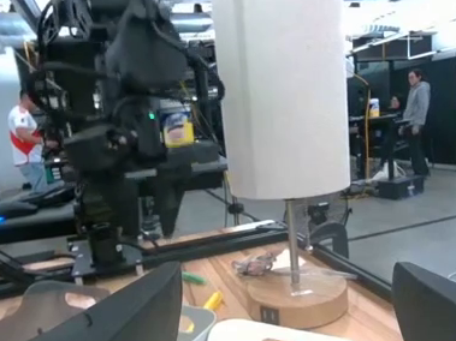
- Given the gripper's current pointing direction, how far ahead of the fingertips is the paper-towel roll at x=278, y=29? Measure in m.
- 0.331 metres.
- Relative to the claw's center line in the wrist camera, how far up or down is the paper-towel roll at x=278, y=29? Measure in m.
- Up 0.092 metres.
